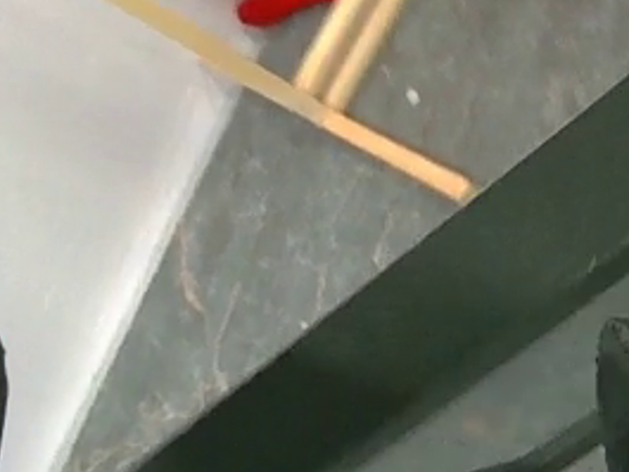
distance from the surface at (117, 262) to the surface at (264, 409) (centimetres)	59
front-most of the surface at (245, 411), the surface at (65, 236)	surface at (245, 411)
nearest to cam (the surface at (131, 5)|the surface at (262, 247))	surface at (131, 5)
direct distance the surface at (131, 5)–the surface at (262, 247) (centimetres)	20
the surface at (65, 236)–the surface at (27, 349) distance (centimetres)	9
farther object (the surface at (27, 349) | the surface at (264, 409))	surface at (27, 349)
sensor-to-surface at (117, 262) distance (centimetres)	75
